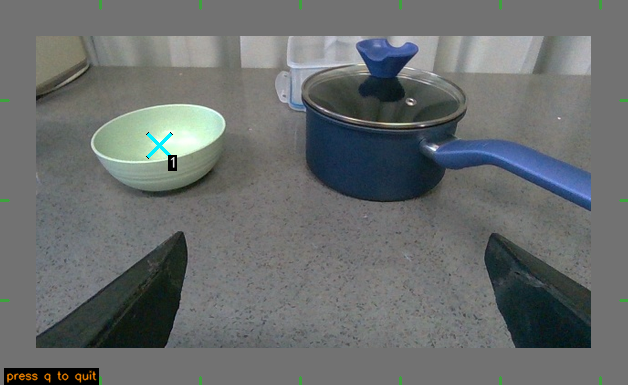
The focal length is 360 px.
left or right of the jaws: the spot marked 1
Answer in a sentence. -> Relative to my fingers, the spot marked 1 is on my left.
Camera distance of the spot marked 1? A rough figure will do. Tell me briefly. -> The camera depth at the spot marked 1 is 17 inches.
